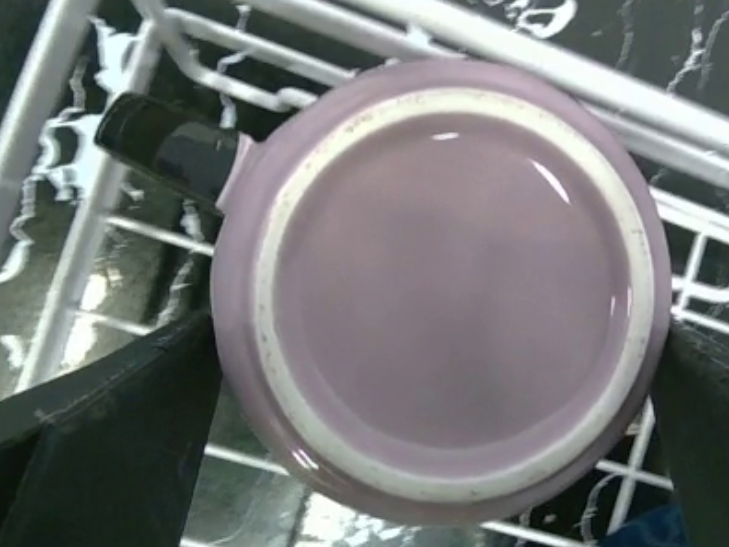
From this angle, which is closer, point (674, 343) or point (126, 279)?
point (674, 343)

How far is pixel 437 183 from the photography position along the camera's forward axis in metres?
0.12

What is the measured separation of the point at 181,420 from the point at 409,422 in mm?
41

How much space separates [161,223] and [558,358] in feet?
0.53

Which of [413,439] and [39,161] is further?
[39,161]

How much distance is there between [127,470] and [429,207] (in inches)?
2.44

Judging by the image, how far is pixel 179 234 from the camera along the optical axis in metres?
0.25

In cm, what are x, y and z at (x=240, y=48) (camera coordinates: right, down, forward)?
(-4.1, -7.6, 24.4)

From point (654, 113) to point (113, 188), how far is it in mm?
182

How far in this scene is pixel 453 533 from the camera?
0.841ft

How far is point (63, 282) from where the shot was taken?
0.24 metres

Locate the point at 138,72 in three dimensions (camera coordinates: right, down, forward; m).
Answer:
(-0.074, -0.066, 0.243)

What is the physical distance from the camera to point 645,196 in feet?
0.40

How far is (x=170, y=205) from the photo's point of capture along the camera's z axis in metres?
0.24

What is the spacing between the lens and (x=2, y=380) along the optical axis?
24.4cm

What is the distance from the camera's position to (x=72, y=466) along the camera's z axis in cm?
9.5

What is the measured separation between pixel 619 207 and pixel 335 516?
17.2cm

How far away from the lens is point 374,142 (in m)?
0.12

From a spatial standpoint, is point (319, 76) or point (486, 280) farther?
point (319, 76)

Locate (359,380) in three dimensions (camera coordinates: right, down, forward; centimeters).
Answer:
(-0.1, 1.8, 12.4)

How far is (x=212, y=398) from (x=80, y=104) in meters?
0.14
